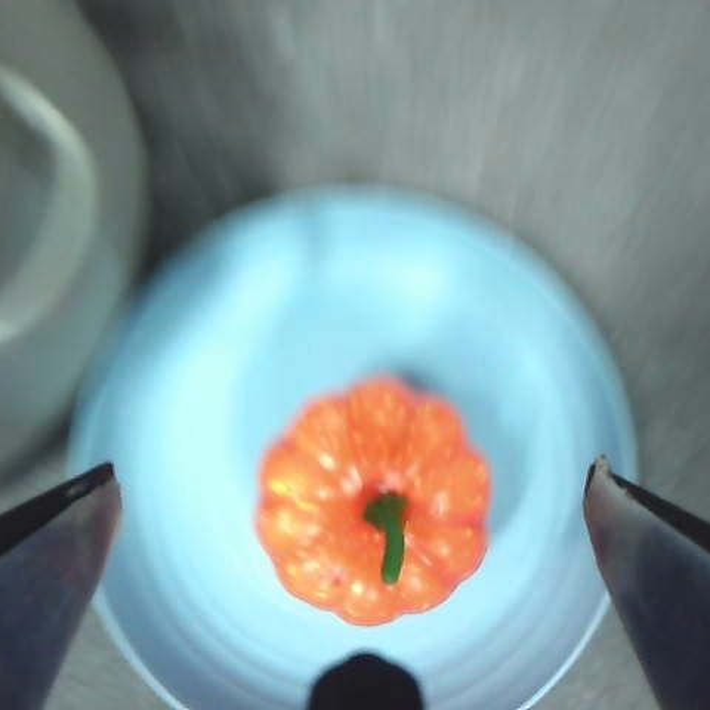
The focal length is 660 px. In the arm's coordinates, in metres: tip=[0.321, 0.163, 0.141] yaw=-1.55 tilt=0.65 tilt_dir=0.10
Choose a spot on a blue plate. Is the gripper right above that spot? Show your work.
Blue plate: at (311, 292)
Going straight down, the gripper lands at: (366, 501)
Error right in the picture ≈ -0.025 m
Error up in the picture ≈ 0.088 m
Picture right, in the arm's axes = (cos(yaw), sin(yaw)) = (cos(-1.55), sin(-1.55)) = (0.021, -1.000)
Picture up, in the arm's axes = (-sin(yaw), cos(yaw)) = (1.000, 0.021)
Move = error right × picture right + error up × picture up = -0.025 × (0.021, -1.000) + 0.088 × (1.000, 0.021) = (0.087, 0.027) m
Target = tip + move = (0.321, 0.163) + (0.087, 0.027) = (0.408, 0.190) m
Distance to move = √(0.087² + 0.027²) = 0.091 m
Lined up (within 0.02 m)? 0.091 ≥ 0.02, so no
